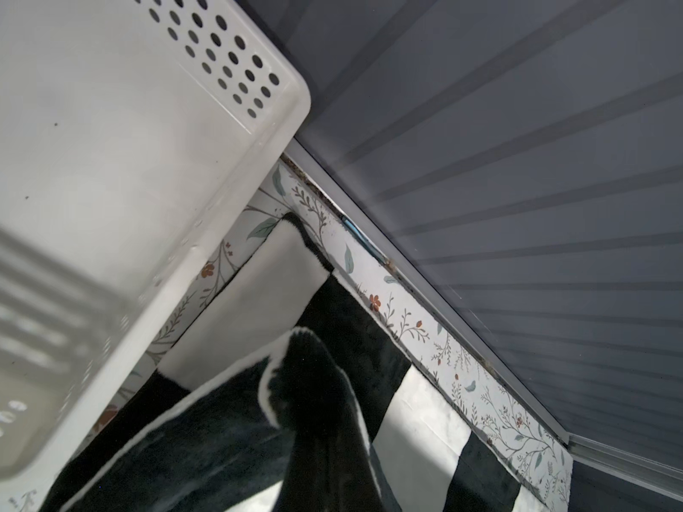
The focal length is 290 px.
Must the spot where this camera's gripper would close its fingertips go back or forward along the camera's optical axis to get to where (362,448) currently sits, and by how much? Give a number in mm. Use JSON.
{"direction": "back", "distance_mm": 21}

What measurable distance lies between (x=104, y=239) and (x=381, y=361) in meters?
0.273

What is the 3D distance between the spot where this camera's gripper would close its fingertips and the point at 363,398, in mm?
227

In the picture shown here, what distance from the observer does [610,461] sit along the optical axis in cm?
59.2

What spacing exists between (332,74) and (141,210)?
0.585 ft

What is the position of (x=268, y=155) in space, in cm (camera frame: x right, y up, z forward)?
(-4.8, 6.1, 18.3)

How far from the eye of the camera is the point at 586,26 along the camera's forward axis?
152 millimetres

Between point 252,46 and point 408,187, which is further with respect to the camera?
point 408,187

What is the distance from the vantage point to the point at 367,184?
0.319m

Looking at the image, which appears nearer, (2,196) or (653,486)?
(2,196)

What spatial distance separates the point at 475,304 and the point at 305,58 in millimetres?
352

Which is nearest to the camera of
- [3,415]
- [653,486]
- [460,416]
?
[3,415]

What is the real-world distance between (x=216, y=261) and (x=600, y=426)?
0.696 metres

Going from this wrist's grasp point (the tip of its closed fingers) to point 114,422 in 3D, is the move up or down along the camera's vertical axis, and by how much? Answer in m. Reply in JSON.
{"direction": "down", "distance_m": 0.053}

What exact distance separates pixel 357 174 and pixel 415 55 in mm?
129

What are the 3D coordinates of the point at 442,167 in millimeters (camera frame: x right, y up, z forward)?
(88, 73, 260)

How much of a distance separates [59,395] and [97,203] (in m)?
0.116

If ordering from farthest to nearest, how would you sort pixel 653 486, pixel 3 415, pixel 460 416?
pixel 653 486 → pixel 460 416 → pixel 3 415

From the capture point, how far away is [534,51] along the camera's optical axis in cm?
17.0

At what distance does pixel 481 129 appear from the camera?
0.718 ft

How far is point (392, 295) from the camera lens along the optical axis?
1.108ft

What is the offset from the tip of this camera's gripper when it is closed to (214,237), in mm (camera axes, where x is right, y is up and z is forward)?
(-65, 60, 62)

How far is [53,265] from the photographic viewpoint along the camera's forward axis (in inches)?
6.62

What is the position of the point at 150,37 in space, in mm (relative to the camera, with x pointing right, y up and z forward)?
(-147, 156, 208)

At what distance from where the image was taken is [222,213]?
161 mm

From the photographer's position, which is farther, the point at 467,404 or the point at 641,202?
the point at 467,404

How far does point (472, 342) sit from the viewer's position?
0.442 meters
